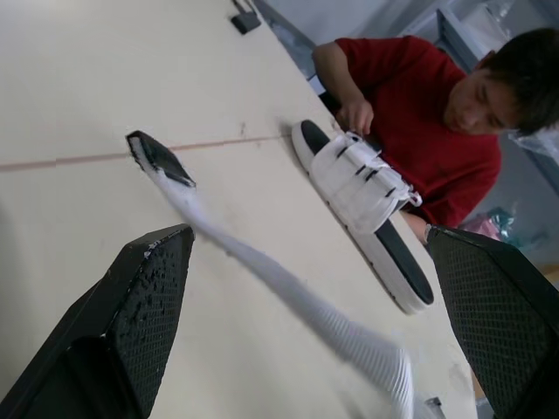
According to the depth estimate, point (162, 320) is 7.8 cm from the camera.
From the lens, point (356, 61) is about 92.7 cm away.
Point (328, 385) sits 21.9 cm from the camera.
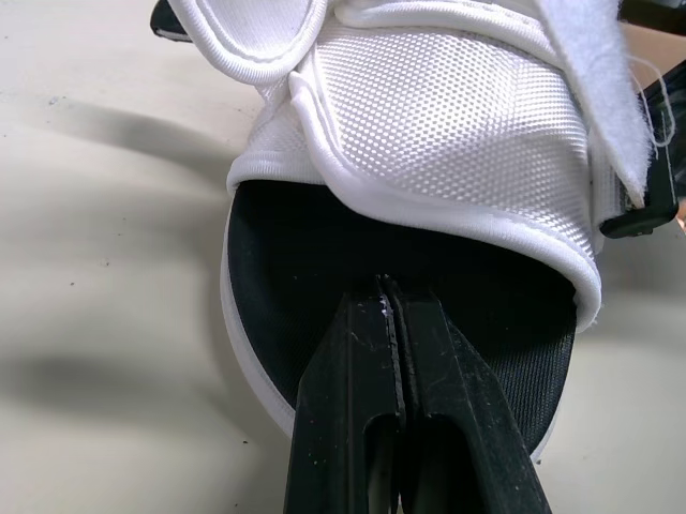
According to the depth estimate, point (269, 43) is 9.2 cm from the camera.
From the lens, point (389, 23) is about 10.3 cm away.
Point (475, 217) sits 7.8 cm from the camera.
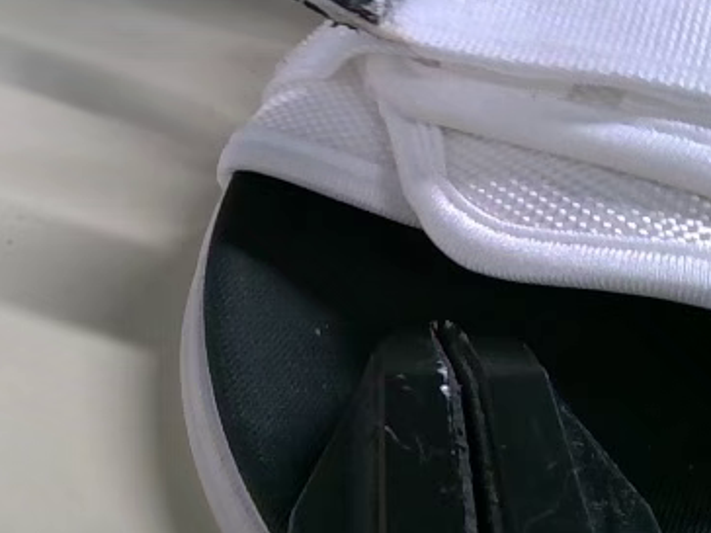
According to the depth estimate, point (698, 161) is 8.3 cm from the camera.
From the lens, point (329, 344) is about 10.1 cm away.
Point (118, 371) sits 11.0 cm from the camera.
